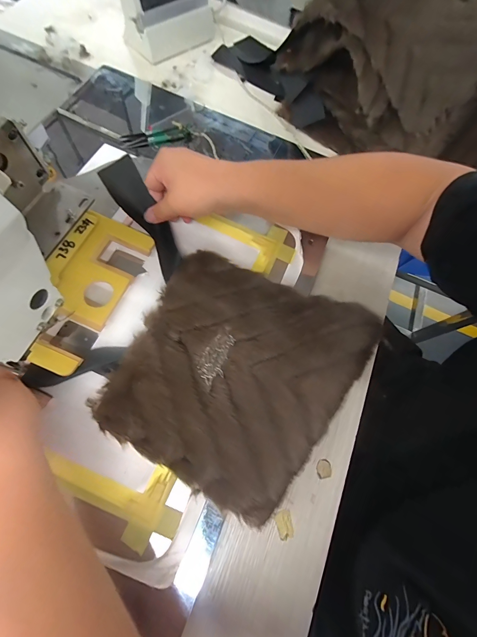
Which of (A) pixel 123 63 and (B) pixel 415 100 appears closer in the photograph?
(B) pixel 415 100

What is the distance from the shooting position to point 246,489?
27.8 centimetres

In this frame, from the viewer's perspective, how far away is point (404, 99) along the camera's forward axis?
15.47 inches

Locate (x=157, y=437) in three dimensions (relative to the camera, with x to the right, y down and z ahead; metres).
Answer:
(-0.081, 0.118, 0.300)

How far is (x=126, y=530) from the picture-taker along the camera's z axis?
0.944 ft

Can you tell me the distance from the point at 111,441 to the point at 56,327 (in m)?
0.14

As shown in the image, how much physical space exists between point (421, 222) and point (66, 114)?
528 millimetres

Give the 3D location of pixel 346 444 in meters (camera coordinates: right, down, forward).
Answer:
(0.129, 0.147, 0.349)

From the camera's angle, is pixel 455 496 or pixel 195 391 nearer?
pixel 455 496

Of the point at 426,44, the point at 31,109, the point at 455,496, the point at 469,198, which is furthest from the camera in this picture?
the point at 31,109

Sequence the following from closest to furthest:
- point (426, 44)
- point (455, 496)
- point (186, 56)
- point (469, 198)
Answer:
point (455, 496)
point (469, 198)
point (426, 44)
point (186, 56)

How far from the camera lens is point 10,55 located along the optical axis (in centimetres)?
46.8

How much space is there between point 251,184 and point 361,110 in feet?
0.80

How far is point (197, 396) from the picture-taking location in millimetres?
316

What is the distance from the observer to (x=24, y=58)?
47.1cm

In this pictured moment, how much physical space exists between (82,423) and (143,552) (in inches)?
5.31

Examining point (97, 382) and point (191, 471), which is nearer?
point (191, 471)

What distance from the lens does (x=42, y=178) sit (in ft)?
1.13

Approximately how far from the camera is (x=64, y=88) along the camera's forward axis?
0.46m

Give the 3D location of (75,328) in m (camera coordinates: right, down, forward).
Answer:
(-0.186, 0.011, 0.339)

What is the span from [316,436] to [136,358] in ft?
0.67

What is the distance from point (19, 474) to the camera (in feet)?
0.75

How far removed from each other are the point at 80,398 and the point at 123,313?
0.10 meters
